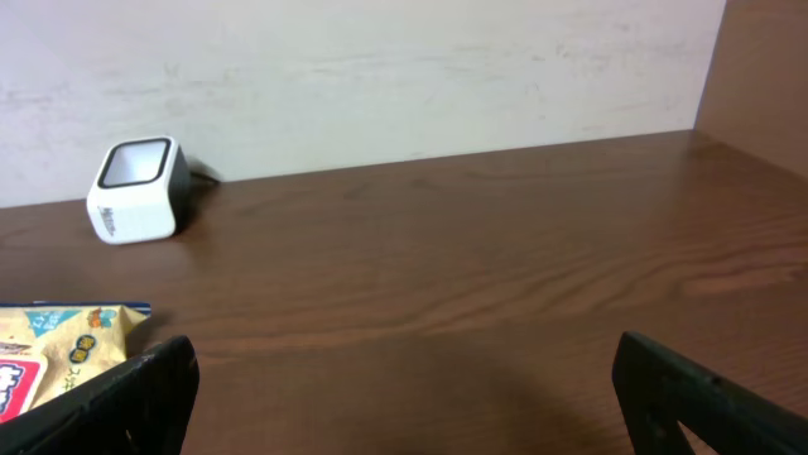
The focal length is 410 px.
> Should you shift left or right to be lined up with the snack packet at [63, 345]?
Pretty sure it's left.
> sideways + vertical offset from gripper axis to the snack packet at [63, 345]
Go 9.2 inches to the left and 4.7 inches down.
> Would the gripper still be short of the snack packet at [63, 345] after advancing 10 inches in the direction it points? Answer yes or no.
No.
